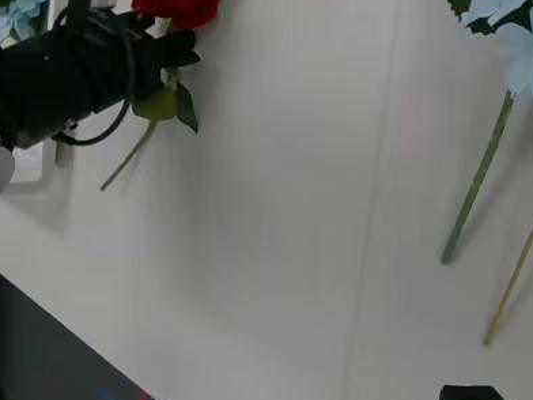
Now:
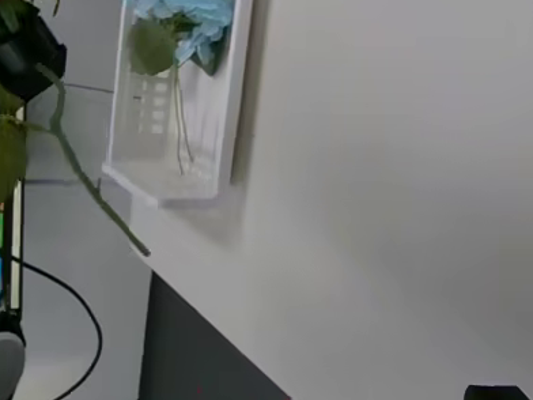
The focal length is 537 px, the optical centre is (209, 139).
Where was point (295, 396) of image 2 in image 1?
[127, 370]
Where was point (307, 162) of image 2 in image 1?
[128, 139]
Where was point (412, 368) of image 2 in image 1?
[226, 328]
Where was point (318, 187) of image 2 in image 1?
[139, 163]
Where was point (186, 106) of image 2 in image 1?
hidden
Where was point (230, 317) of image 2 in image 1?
[62, 301]
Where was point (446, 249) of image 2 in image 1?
[250, 215]
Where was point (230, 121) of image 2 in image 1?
hidden
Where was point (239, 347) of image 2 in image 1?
[73, 330]
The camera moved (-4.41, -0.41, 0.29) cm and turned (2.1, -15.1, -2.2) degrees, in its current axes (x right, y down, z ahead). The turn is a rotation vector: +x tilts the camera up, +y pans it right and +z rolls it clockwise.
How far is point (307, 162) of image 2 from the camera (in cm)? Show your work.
Same point in image 1: (128, 139)
Lens distortion: small
Corrected for the turn = (128, 139) rotated by (-2.1, 15.1, 2.2) degrees = (270, 158)
Shift in x = 270 − 307 = -37 px
Pixels from centre = 270 − 209 = 61 px
Depth = (focal length × move right − pixels from centre × move ahead) / shift = (537 × (-4.41) − 61 × 0.29) / (-37) = (-2368.17 − 17.69) / (-37) = -2385.86 / (-37) = 64.5 cm
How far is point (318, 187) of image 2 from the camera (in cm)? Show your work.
Same point in image 1: (139, 163)
Lens distortion: small
Corrected for the turn = (139, 163) rotated by (-2.1, 15.1, 2.2) degrees = (280, 183)
Shift in x = 280 − 318 = -38 px
Pixels from centre = 280 − 209 = 71 px
Depth = (focal length × move right − pixels from centre × move ahead) / shift = (537 × (-4.41) − 71 × 0.29) / (-38) = (-2368.17 − 20.59) / (-38) = -2388.76 / (-38) = 62.9 cm
